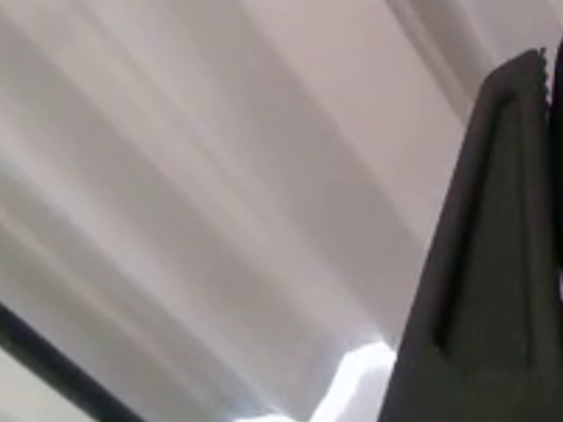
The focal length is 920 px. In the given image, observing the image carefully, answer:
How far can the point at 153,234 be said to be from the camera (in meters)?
1.199

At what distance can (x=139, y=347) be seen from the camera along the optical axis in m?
1.291

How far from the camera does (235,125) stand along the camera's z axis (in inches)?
44.94

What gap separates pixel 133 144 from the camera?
44.14 inches

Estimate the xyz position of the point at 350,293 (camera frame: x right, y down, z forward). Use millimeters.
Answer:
(103, 120, 1374)

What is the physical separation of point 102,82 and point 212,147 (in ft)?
0.512

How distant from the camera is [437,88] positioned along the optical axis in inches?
48.50

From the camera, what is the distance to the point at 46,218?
3.722ft

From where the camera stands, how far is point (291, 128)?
1.172 meters

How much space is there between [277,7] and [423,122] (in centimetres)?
28.5

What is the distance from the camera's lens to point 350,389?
1.495 metres

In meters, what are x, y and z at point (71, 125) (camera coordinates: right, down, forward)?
(-0.227, -0.099, 1.083)

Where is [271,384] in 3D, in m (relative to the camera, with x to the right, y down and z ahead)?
(-0.009, 0.253, 1.427)

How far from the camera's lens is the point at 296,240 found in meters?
1.276
